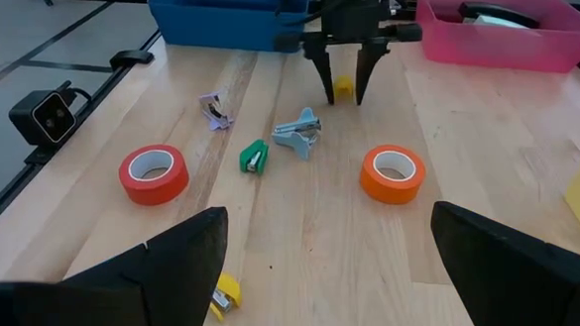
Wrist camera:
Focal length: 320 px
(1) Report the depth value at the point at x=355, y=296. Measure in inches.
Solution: I'd say 9.9 in.
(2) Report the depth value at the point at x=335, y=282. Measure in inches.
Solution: I'd say 10.2 in.
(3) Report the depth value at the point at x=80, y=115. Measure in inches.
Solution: I'd say 15.9 in.
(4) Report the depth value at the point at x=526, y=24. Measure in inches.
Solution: I'd say 22.3 in.
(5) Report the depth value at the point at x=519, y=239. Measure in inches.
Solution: I'd say 2.9 in.
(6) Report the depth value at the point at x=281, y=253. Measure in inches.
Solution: I'd say 10.9 in.
